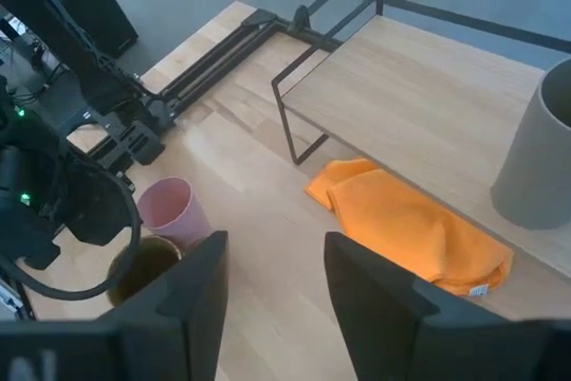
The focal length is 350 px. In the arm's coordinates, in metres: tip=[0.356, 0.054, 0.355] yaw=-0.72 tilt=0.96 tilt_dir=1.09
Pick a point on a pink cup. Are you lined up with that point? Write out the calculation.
Pink cup: at (169, 206)
Where the gripper would land if it went straight down: (363, 366)
Offset right in the picture ≈ -0.232 m
Offset up in the picture ≈ 0.209 m
Picture right, in the arm's axes = (cos(yaw), sin(yaw)) = (cos(-0.72), sin(-0.72)) = (0.752, -0.659)
Picture up, in the arm's axes = (-sin(yaw), cos(yaw)) = (0.659, 0.752)
Move = offset right × picture right + offset up × picture up = -0.232 × (0.752, -0.659) + 0.209 × (0.659, 0.752) = (-0.037, 0.310) m
Target = tip + move = (0.356, 0.054) + (-0.037, 0.310) = (0.319, 0.364) m
Length of the move = √((-0.037)² + 0.310²) = 0.312 m
Lined up (within 0.02 m)? 0.312 ≥ 0.02, so no
